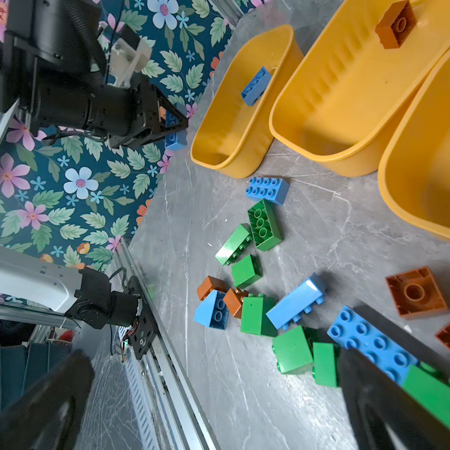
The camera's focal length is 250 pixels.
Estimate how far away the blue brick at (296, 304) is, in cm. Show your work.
Real size: about 6.8 cm
Edge pixels: (273, 324), (323, 283)
Size in the image = sqrt((323 - 273)^2 + (324 - 283)^2) = 65 px
Distance from the camera = focal length * real size / size in the image = 250 * 6.8 / 65 = 26.2 cm
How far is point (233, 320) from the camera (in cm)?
35.7
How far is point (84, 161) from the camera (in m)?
0.71
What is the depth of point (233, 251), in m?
0.38
